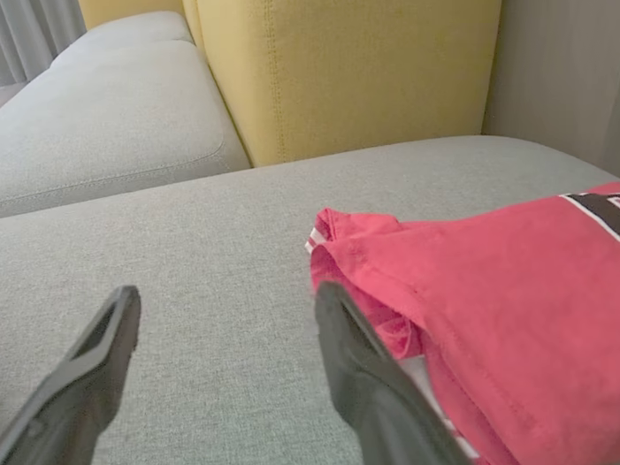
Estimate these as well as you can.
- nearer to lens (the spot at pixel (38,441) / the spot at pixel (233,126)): the spot at pixel (38,441)
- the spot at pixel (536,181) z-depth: 40.0cm
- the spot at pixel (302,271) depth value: 29.3cm
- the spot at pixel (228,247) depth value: 32.0cm
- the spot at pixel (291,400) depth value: 21.3cm
